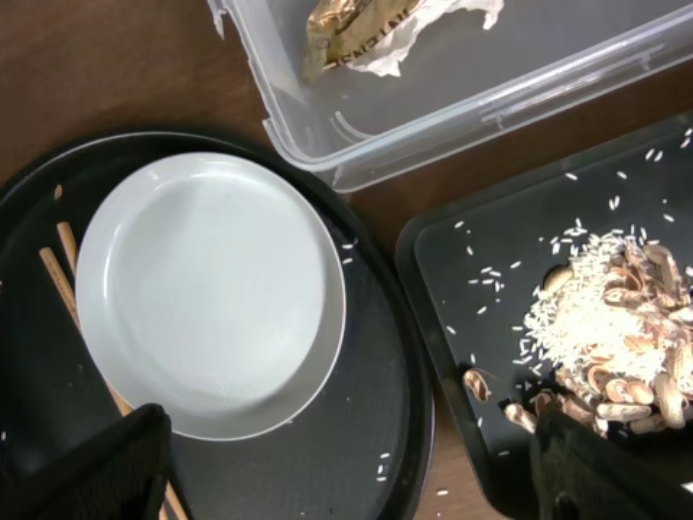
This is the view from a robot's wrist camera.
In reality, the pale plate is 182mm wide.
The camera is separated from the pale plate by 318mm.
